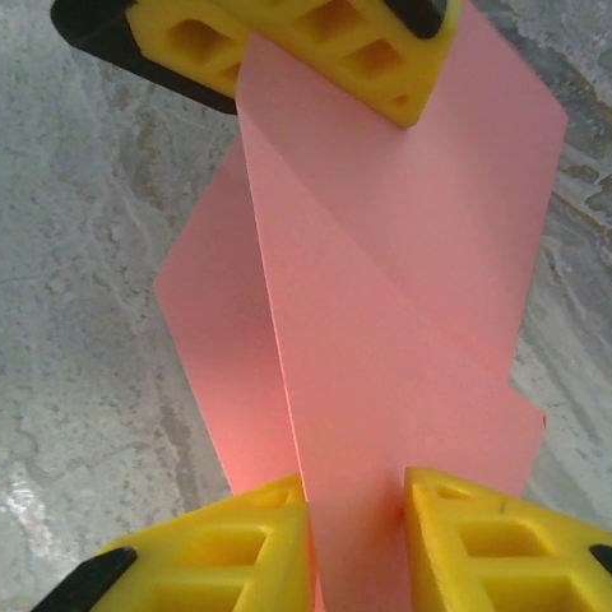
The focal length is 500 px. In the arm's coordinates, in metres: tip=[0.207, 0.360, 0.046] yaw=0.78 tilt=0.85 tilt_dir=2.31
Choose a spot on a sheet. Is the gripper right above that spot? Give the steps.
Sheet: pixel (394, 293)
Where the gripper would land: (363, 495)
Error right in the picture ≈ 0.008 m
Error up in the picture ≈ 0.043 m
Picture right, in the arm's axes = (cos(yaw), sin(yaw)) = (cos(0.78), sin(0.78)) = (0.711, 0.703)
Picture up, in the arm's axes = (-sin(yaw), cos(yaw)) = (-0.703, 0.711)
Move = error right × picture right + error up × picture up = 0.008 × (0.711, 0.703) + 0.043 × (-0.703, 0.711) = (-0.025, 0.036) m
Goal = tip + move = (0.207, 0.360) + (-0.025, 0.036) = (0.182, 0.396) m
Length of the move = √((-0.025)² + 0.036²) = 0.044 m
Lined up (within 0.02 m)? 0.044 ≥ 0.02, so no
